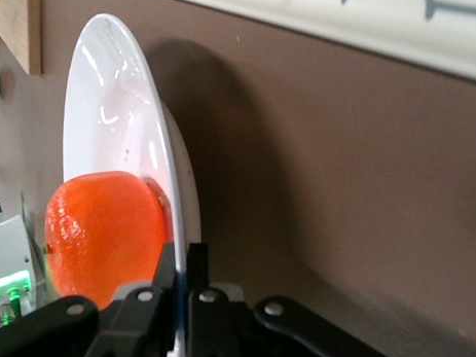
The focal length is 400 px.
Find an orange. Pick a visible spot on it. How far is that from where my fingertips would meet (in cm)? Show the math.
Where the fingertips would meet: at (188, 268), depth ~ 16.4 cm
Orange: at (105, 226), depth ~ 18.8 cm
Ahead = object depth - fingertip depth = 18.8 - 16.4 = 2.4 cm
Right of the fingertips ~ -4.1 cm
Down from the fingertips ~ -1.1 cm
Straight-line distance = sqrt(ahead**2 + right**2 + down**2) = sqrt(2.4**2 + (-4.1)**2 + (-1.1)**2) = 4.9 cm
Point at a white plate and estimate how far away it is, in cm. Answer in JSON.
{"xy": [119, 129], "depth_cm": 26.1}
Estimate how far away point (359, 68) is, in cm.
13.1
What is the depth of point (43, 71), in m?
0.505
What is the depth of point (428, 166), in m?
0.115
